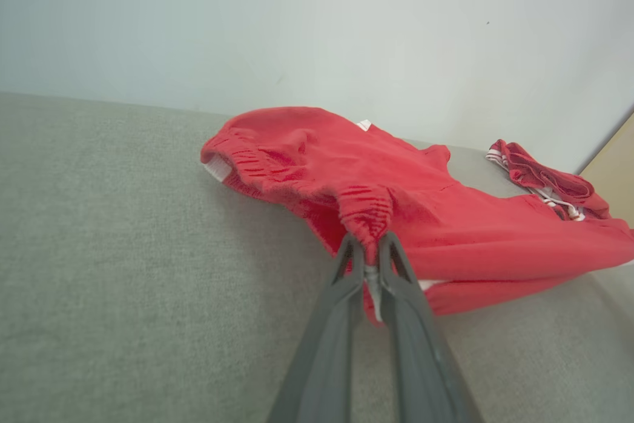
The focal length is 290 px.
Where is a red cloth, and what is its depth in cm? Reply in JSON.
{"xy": [532, 174], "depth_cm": 45.6}
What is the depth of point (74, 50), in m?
0.345
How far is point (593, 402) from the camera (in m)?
0.197
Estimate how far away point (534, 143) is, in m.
0.908
